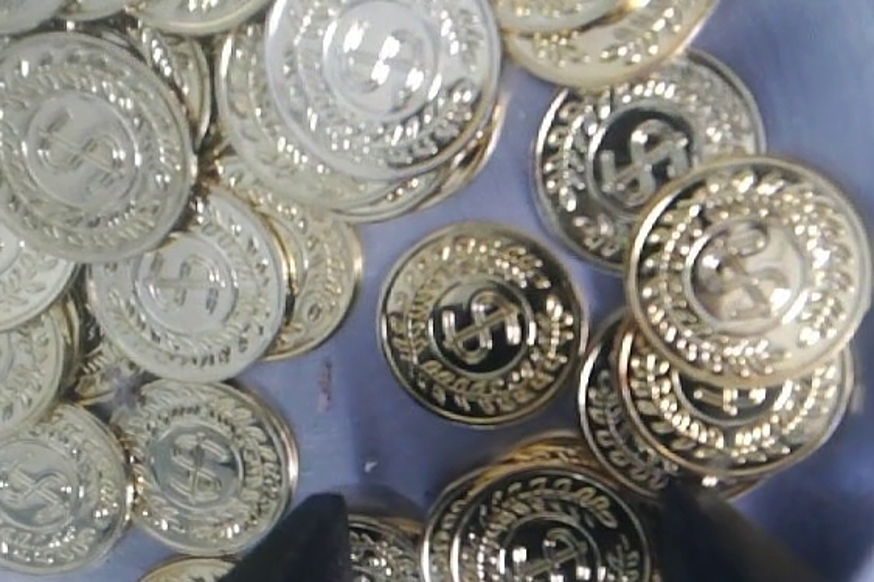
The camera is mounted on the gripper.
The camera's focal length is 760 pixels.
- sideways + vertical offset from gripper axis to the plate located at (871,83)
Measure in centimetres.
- 5.1cm right and 6.9cm up.
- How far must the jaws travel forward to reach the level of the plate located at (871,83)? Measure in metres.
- Around 0.011m.
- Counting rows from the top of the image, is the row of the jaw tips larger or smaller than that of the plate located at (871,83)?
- Larger.
